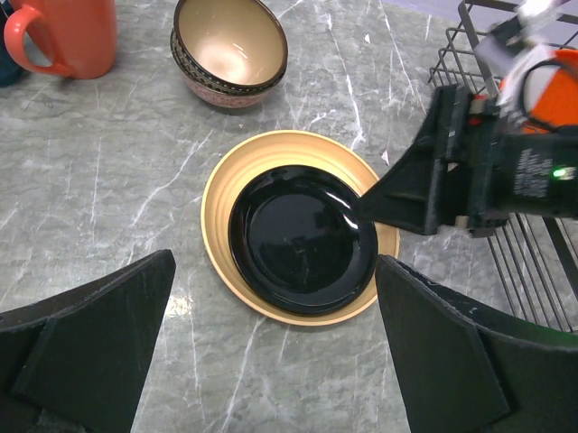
<question>Which is nearer the gripper, the bowl @ (231, 41) or the rack @ (535, 250)?</question>
<answer>The bowl</answer>
<question>The tan plate @ (264, 152): nearer than 410 millimetres to the end effector's fingertips? Answer yes or no.</question>
<answer>Yes</answer>
